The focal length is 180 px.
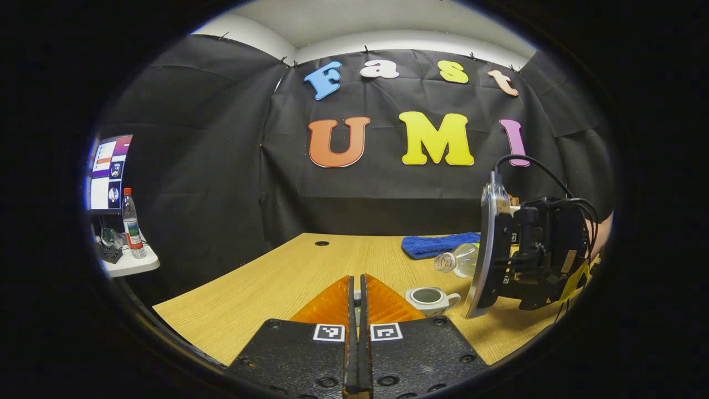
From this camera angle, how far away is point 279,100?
0.799m

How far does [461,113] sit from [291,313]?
3.309ft

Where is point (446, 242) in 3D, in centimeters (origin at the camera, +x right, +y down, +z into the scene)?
(28.4, 14.3, 47.2)

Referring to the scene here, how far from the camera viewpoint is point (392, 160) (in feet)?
2.313

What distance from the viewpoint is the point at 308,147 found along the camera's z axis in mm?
785

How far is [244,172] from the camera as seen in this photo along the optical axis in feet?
2.272

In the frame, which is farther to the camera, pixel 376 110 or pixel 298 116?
pixel 298 116

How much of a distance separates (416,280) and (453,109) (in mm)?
843

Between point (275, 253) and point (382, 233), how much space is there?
43.6 cm

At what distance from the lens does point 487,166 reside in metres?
0.605

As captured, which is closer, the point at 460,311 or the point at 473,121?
the point at 460,311

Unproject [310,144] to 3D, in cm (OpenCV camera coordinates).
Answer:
(-20.9, -30.9, 78.1)

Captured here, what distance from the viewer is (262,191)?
774 mm

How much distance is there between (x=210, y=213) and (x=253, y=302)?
21.43 inches

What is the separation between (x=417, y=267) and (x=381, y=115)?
2.374 feet

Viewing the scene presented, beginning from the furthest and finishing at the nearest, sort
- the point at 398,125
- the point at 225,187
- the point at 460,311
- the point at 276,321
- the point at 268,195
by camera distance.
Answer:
the point at 268,195
the point at 398,125
the point at 225,187
the point at 460,311
the point at 276,321

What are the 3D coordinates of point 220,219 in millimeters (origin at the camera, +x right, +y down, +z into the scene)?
(-562, 88, 579)

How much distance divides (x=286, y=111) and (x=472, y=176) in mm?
997

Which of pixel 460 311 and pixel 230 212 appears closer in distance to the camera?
pixel 460 311

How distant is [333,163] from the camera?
2.467ft

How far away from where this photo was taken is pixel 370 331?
0.201 ft

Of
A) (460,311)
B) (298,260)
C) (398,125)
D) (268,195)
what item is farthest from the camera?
(268,195)

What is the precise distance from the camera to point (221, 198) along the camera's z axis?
1.932 ft
